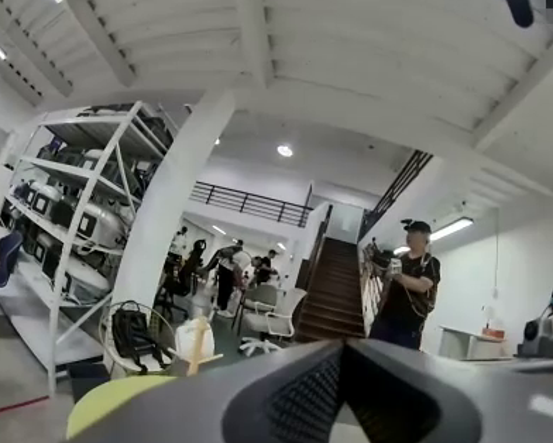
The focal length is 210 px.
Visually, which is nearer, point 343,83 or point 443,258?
point 343,83

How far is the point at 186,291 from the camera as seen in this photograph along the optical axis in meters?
2.814

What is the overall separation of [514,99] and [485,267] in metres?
2.354

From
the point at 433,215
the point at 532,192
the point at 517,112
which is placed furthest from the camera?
the point at 433,215

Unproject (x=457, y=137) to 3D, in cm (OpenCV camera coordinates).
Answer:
(152.7, -79.7, 136.9)

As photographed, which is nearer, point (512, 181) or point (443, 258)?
point (512, 181)

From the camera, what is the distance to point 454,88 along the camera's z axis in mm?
1119

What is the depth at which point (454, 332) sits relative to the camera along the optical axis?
5.929 ft

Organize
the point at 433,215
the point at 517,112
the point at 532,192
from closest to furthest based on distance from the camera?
the point at 517,112, the point at 532,192, the point at 433,215

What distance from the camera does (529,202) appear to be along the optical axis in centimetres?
139.9

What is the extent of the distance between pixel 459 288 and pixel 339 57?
11.666 ft

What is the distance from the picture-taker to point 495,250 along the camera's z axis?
1.862 m

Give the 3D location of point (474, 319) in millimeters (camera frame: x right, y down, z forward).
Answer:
(2613, 1347, 1879)

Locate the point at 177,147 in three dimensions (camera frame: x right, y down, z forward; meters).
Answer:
(-0.833, -0.603, 1.741)

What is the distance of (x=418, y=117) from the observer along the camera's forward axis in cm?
149.1

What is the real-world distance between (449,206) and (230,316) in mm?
3947

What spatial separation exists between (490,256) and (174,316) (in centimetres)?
437.9

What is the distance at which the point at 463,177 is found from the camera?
1.755 meters

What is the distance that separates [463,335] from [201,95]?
4036 millimetres

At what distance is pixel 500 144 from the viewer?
123.3 centimetres

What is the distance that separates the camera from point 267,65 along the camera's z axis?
1.663m

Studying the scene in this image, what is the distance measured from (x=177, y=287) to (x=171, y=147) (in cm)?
184.1
